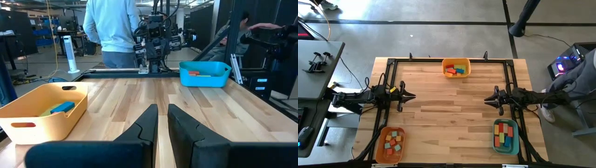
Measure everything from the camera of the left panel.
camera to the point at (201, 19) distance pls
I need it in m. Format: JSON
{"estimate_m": 4.1}
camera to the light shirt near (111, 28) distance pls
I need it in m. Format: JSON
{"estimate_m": 1.1}
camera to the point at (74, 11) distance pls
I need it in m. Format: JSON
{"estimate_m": 4.6}
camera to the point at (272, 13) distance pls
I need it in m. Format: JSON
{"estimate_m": 2.3}
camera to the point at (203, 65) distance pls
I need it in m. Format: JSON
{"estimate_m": 0.7}
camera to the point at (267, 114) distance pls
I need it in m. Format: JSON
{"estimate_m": 0.4}
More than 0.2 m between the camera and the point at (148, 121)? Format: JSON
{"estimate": false}
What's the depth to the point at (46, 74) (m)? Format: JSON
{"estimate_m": 3.5}
